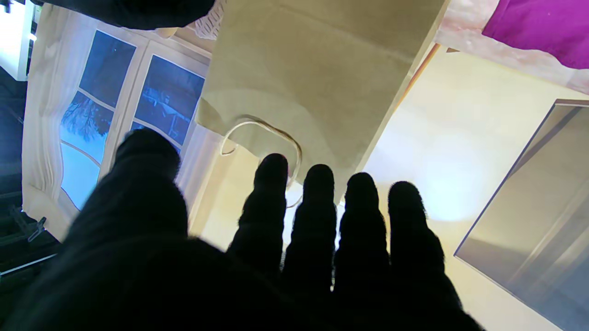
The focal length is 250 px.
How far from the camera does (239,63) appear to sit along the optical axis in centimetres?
28.1

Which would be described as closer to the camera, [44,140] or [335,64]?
[335,64]

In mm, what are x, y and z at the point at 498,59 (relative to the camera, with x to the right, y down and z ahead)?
(383, -195, 471)

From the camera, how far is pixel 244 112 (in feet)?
0.935

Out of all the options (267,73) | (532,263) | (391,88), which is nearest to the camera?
(391,88)

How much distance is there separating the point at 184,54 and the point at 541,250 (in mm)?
1019

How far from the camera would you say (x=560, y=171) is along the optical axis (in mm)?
521

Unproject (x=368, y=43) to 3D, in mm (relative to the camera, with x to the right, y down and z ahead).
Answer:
(64, -107, 226)

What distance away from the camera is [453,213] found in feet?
1.981

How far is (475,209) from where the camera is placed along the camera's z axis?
1.930 ft

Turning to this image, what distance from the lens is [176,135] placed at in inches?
29.61

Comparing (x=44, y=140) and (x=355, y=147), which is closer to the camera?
(x=355, y=147)

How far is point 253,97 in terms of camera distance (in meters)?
0.279

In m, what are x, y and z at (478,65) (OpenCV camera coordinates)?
(0.398, -0.211, 0.545)

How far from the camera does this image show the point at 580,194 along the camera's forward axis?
511 mm

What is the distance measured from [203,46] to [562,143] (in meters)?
0.921

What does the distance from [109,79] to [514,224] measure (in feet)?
3.820

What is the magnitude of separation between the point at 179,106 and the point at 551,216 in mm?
968

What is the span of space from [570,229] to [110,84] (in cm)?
125.1

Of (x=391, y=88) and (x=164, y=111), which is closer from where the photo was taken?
(x=391, y=88)

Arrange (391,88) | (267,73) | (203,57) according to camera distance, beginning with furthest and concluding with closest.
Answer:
(203,57) → (267,73) → (391,88)

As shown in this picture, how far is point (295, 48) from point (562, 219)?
26.70 inches

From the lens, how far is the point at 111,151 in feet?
2.622
